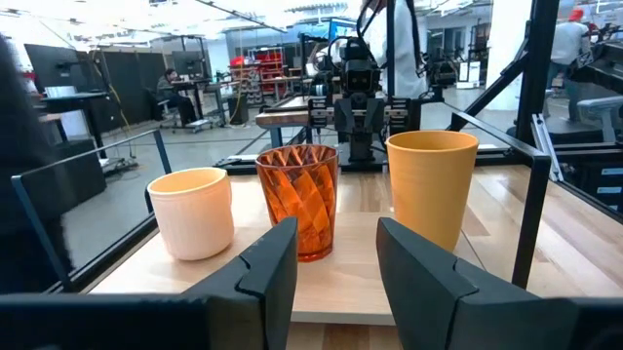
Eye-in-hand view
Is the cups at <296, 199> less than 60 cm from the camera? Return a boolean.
true
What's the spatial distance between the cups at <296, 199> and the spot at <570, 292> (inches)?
about 11.9 in
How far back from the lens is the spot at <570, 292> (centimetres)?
about 32.2 cm
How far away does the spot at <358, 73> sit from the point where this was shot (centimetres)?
about 56.8 cm
